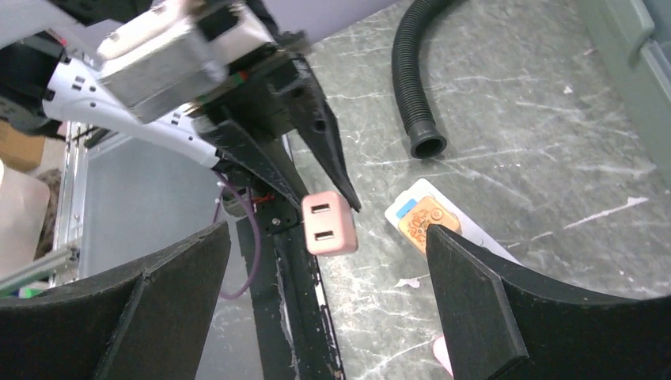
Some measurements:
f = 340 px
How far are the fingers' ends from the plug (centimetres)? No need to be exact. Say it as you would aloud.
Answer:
Seven centimetres.
